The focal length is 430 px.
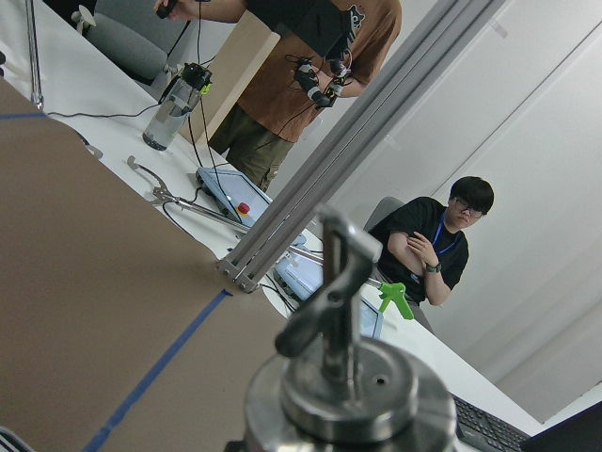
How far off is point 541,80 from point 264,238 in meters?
2.190

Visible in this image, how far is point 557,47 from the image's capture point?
2185 millimetres

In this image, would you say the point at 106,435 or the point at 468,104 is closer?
the point at 106,435

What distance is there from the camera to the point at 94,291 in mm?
482

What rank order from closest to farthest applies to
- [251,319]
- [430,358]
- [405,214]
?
[251,319], [430,358], [405,214]

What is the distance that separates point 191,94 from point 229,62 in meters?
0.216

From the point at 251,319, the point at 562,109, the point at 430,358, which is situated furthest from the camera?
the point at 562,109

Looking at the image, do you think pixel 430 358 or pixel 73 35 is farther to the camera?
pixel 73 35

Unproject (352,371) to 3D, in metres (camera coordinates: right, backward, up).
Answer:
(0.021, -0.180, -0.061)

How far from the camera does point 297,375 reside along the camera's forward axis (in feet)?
0.611

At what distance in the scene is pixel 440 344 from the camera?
4.527ft

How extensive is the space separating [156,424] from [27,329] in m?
0.147

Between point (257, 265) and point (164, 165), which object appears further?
point (164, 165)

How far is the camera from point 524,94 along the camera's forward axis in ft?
7.439

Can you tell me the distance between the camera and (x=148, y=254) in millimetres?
592

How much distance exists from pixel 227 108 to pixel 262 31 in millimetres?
249

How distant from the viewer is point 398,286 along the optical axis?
3.834 ft

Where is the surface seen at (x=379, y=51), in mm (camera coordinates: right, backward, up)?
(286, -1607, 640)

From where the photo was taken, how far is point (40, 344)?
394 mm

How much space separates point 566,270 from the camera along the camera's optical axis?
2440mm

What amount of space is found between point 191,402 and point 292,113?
1.296 meters

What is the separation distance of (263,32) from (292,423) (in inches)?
45.89

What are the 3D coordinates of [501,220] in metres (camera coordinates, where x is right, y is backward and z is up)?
(1.126, -2.455, 0.021)
